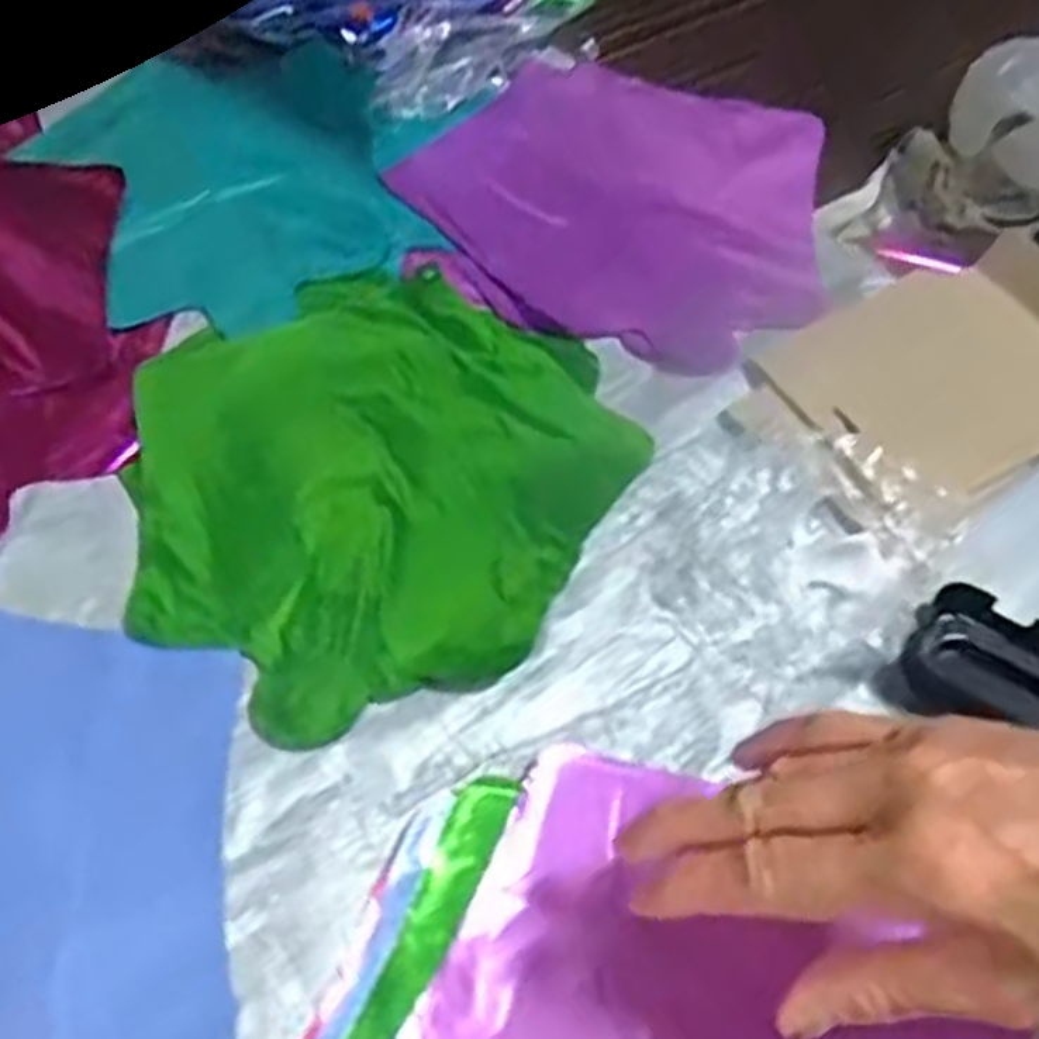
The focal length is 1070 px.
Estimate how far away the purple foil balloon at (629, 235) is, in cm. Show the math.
Edges: (381, 176), (821, 278)
True size: about 26.0 cm
Size in pixels = sqrt((821 - 381)^2 + (278 - 176)^2) = 452 px
Distance = focal length * true size / size in pixels = 1070 * 26.0 / 452 = 61.5 cm
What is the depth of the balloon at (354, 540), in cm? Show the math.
Edges: (126, 470), (645, 467)
True size: about 24.0 cm
Size in pixels = sqrt((645 - 126)^2 + (470 - 467)^2) = 519 px
Distance = focal length * true size / size in pixels = 1070 * 24.0 / 519 = 49.5 cm
